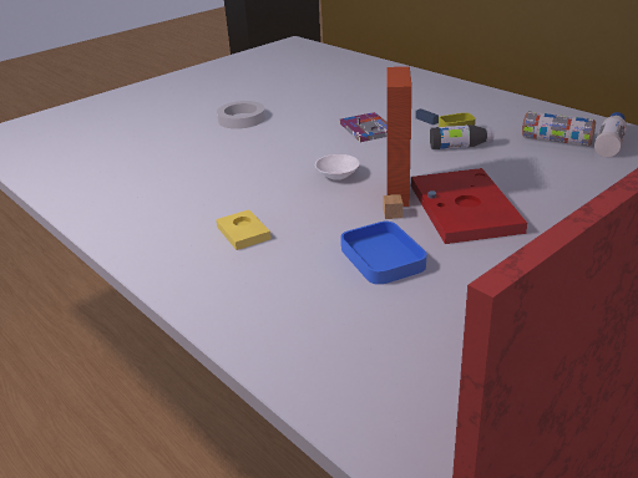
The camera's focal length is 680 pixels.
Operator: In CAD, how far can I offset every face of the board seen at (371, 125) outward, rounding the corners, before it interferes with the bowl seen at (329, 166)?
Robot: 4.6 inches.
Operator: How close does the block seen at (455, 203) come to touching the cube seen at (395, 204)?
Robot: 1.5 inches.
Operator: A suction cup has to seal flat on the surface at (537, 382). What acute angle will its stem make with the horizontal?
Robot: 0 degrees.
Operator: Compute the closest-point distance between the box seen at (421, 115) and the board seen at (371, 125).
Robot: 3.0 inches.
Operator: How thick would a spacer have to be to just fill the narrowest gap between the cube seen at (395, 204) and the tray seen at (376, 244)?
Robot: 1.7 inches.
